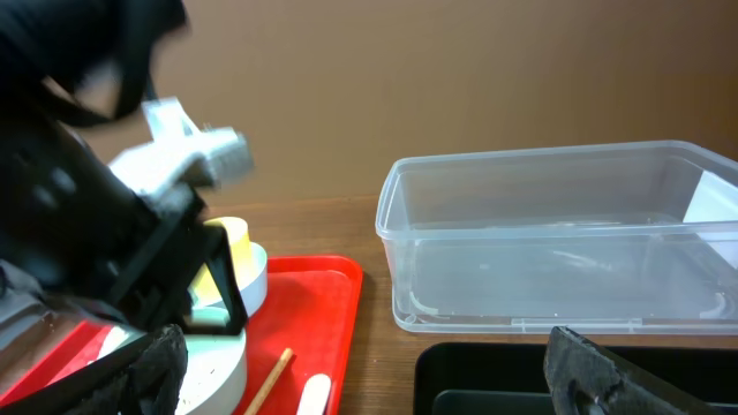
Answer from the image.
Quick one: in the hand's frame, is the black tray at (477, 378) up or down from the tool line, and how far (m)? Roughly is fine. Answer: 0.16 down
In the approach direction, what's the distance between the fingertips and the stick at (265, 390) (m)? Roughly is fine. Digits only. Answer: 0.14
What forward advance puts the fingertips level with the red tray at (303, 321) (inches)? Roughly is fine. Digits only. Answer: 9
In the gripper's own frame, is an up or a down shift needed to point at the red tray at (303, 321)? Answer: down
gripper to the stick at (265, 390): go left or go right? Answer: left
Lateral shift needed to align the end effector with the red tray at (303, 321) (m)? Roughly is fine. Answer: 0.06 to the left
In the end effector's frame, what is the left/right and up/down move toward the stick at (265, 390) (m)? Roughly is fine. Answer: 0.08 to the left, 0.19 down
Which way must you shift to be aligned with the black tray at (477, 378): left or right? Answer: right
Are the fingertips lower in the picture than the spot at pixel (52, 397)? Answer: no
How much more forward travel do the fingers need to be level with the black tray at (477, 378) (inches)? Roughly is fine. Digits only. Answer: 5
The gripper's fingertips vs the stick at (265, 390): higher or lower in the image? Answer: higher
